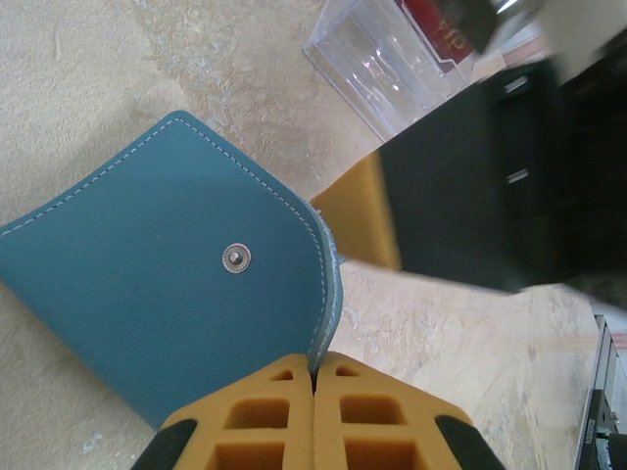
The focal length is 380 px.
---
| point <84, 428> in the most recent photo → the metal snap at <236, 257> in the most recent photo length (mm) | 67 |
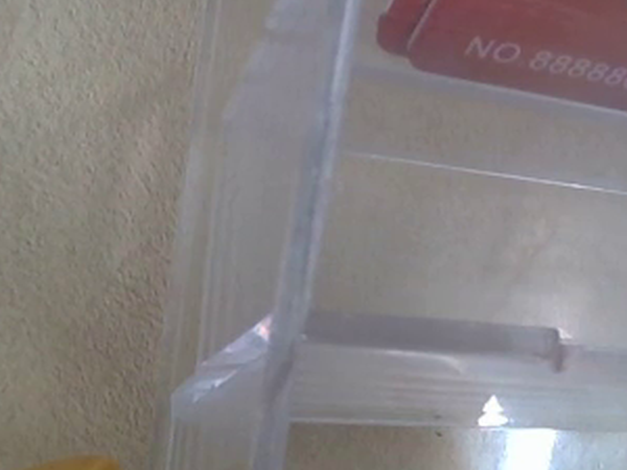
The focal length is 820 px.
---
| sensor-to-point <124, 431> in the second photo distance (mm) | 108 |
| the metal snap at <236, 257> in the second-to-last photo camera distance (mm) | 109 |
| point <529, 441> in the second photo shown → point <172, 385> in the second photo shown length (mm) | 54 |
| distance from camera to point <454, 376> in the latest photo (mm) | 119 |
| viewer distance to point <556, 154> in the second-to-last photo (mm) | 102 |
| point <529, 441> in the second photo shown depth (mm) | 123 |
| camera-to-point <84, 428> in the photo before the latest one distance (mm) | 110 |
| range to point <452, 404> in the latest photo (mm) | 120 |
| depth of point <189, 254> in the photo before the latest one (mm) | 109 |
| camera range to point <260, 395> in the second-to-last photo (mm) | 72 |
